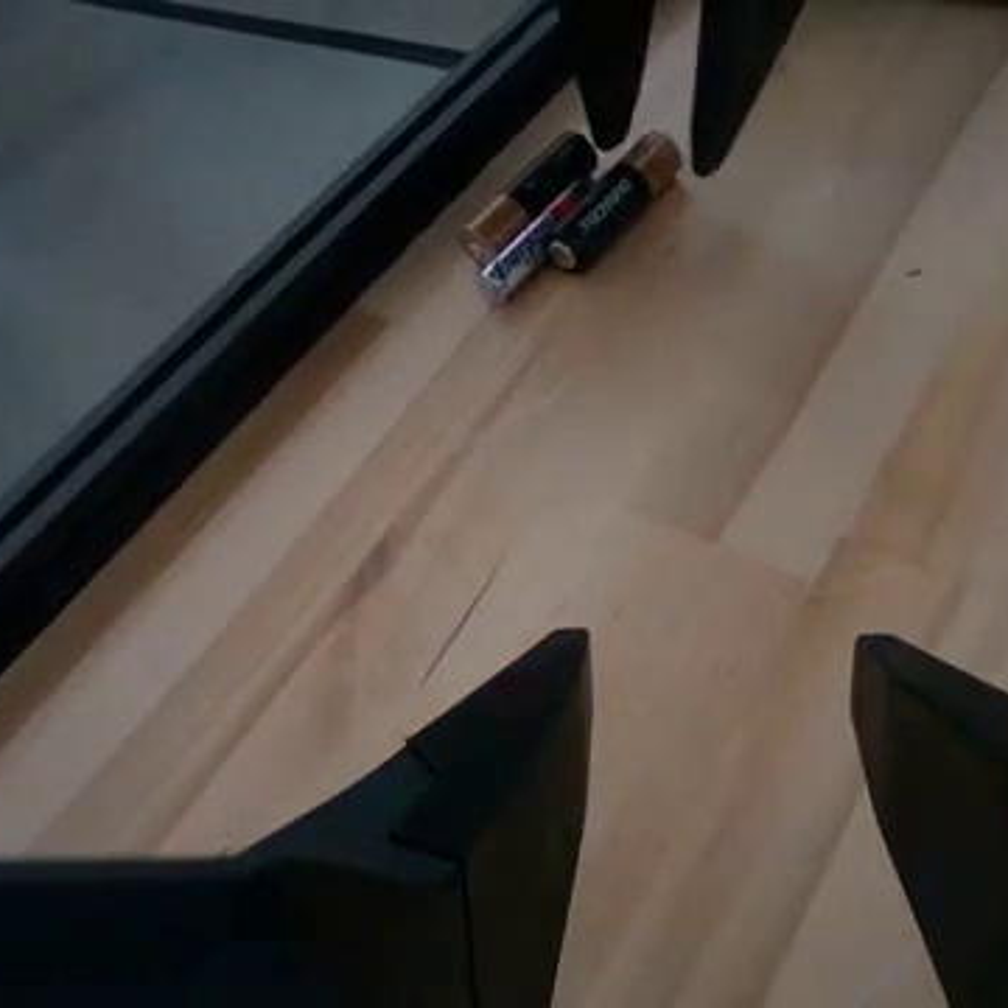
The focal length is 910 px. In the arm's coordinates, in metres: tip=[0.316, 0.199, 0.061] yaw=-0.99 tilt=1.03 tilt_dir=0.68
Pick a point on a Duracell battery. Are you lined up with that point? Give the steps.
Duracell battery: at (564, 166)
Spot straight below the gripper: (756, 841)
Gap right in the picture: about -0.037 m
Gap up in the picture: about 0.181 m
Picture right, in the arm's axes = (cos(yaw), sin(yaw)) = (cos(-0.99), sin(-0.99)) = (0.549, -0.836)
Picture up, in the arm's axes = (-sin(yaw), cos(yaw)) = (0.836, 0.549)
Move = gap right * picture right + gap up * picture up = -0.037 * (0.549, -0.836) + 0.181 * (0.836, 0.549) = (0.131, 0.130) m
Goal = tip + move = (0.316, 0.199) + (0.131, 0.130) = (0.447, 0.329) m
Distance to move = sqrt(0.131^2 + 0.130^2) = 0.185 m
Lined up (within 0.02 m)? 0.185 >= 0.02, so no
